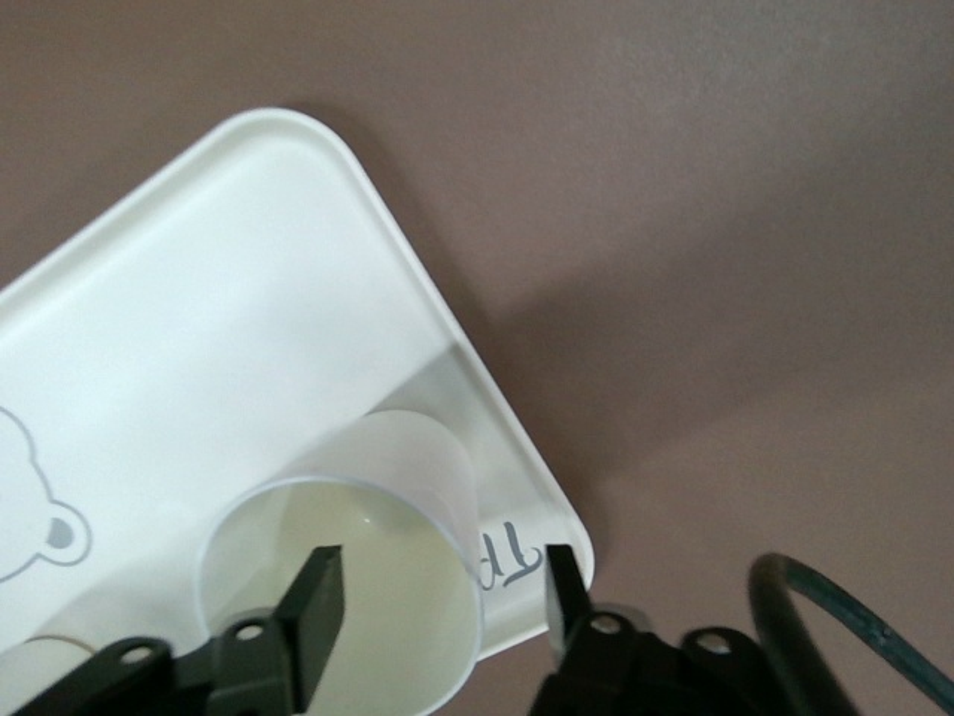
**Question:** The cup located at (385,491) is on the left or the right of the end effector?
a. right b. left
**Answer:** b

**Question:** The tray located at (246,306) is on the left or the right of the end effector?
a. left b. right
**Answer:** a

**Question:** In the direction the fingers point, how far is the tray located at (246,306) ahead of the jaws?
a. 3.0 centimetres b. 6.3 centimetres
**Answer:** b

